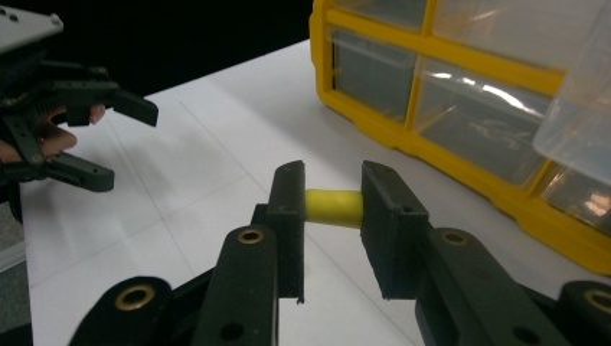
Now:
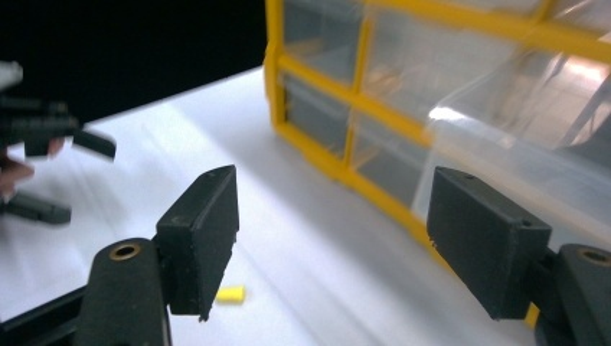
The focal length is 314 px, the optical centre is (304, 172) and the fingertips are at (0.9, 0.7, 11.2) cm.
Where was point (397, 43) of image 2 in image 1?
out of view
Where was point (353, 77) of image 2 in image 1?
[422, 18]
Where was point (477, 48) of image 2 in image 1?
out of view
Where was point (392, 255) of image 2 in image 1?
[472, 226]
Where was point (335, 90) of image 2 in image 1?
[397, 37]
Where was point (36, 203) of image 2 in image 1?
[79, 163]
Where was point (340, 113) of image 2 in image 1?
[404, 63]
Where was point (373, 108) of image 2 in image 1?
[449, 49]
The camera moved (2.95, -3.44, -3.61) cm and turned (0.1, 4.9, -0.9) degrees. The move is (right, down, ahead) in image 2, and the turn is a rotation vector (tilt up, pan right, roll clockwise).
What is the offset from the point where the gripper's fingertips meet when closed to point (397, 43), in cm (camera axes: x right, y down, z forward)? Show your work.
In image 1: out of view, so can't triangulate
Estimated depth: about 24.8 cm
Right of the camera = (x - centre x) * depth / focal length = (397 - 304) * 24.8 / 314 = 7.3 cm
Down from the camera = (y - centre y) * depth / focal length = (43 - 172) * 24.8 / 314 = -10.2 cm
From the fingertips = (right, down, depth) - fingertips = (7.3, -10.2, 24.8) - (0.9, 0.7, 11.2) = (6.4, -10.9, 13.6) cm
If I closed now, would that point be between the fingertips? no
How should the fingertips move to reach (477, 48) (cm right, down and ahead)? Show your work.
In image 1: out of view, so can't triangulate
Estimated depth: about 20.3 cm
Right of the camera = (x - centre x) * depth / focal length = (477 - 304) * 20.3 / 314 = 11.2 cm
Down from the camera = (y - centre y) * depth / focal length = (48 - 172) * 20.3 / 314 = -8.0 cm
From the fingertips = (right, down, depth) - fingertips = (11.2, -8.0, 20.3) - (0.9, 0.7, 11.2) = (10.3, -8.7, 9.1) cm
If I closed now, would that point be between the fingertips? no
